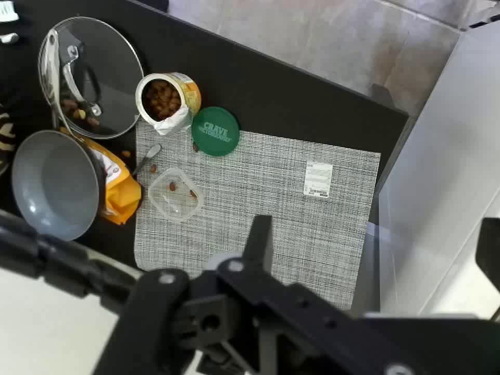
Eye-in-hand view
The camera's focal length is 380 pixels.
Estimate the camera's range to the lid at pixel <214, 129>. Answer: About 67.3 centimeters.
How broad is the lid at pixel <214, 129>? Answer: About 8.6 centimeters.
